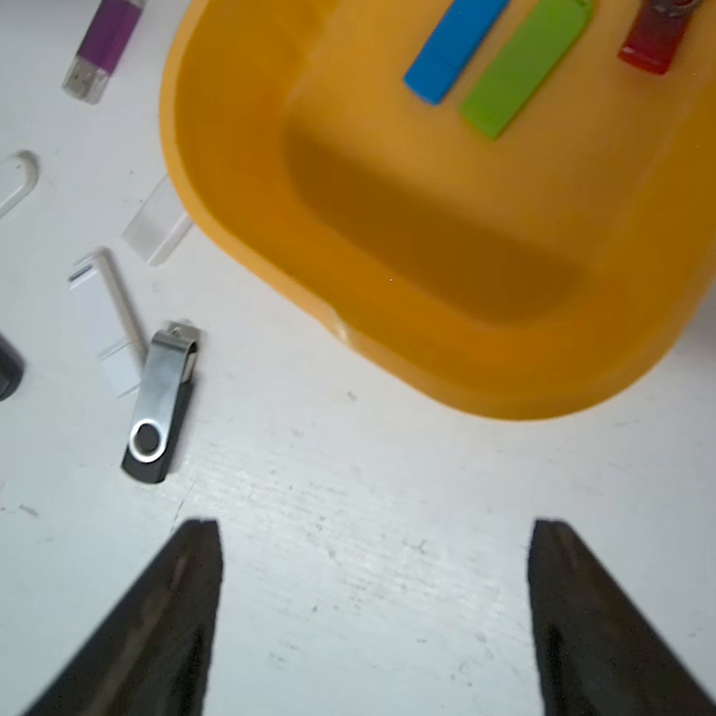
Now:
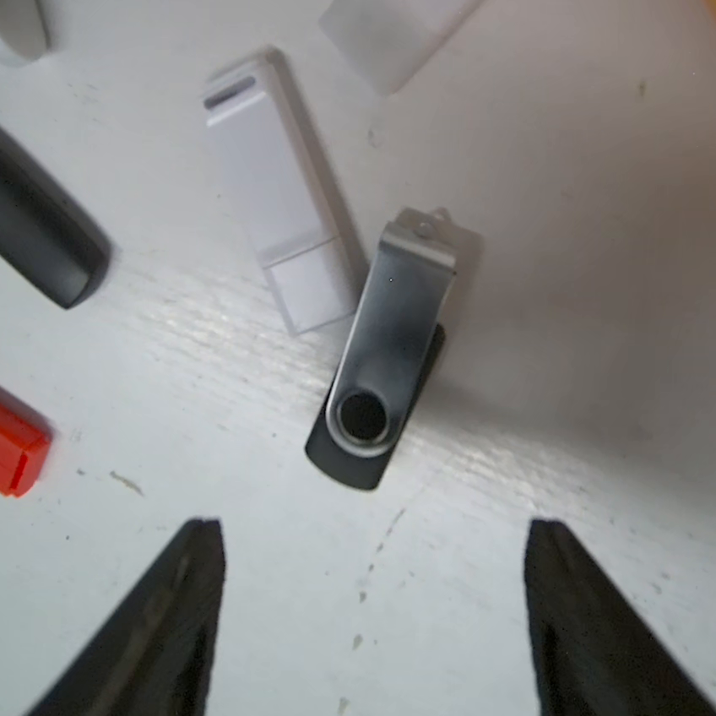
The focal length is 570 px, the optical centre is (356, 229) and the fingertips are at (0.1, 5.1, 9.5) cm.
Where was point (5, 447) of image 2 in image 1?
out of view
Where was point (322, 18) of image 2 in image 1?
[123, 232]
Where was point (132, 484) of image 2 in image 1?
[32, 511]
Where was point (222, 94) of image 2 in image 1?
[77, 273]
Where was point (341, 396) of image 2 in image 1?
[136, 428]
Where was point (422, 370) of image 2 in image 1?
[177, 407]
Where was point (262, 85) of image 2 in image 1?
[96, 267]
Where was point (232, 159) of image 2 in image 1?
[81, 306]
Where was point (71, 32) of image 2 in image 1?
[7, 251]
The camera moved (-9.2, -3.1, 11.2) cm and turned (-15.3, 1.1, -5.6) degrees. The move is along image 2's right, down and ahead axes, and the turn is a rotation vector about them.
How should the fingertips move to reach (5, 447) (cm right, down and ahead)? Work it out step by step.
In image 1: out of view, so can't triangulate
Depth by eye: about 14.3 cm
Right of the camera: about -8.8 cm
Down from the camera: about 5.1 cm
From the fingertips = (right, down, depth) - fingertips = (-8.8, 5.1, 14.3) - (0.1, 5.1, 9.5) = (-8.9, 0.0, 4.8) cm
Between the fingers? no
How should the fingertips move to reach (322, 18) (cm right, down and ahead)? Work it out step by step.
In image 1: (123, 232)
Lens distortion: small
Corrected for the turn = (123, 232) rotated by (15.3, -1.1, 5.6) degrees = (109, 51)
Shift in x = 109 - 322 = -213 px
Pixels from centre = 109 - 356 = -247 px
Depth = (focal length * move right - pixels from centre * move ahead) / shift = (570 * (-9.2) - (-247) * 11.2) / (-213) = (-5244 - (-2766.4)) / (-213) = -2477.6 / (-213) = 11.6 cm
Right of the camera: about -0.7 cm
Down from the camera: about -4.0 cm
From the fingertips = (right, down, depth) - fingertips = (-0.7, -4.0, 11.6) - (0.1, 5.1, 9.5) = (-0.8, -9.1, 2.1) cm
Between the fingers? no
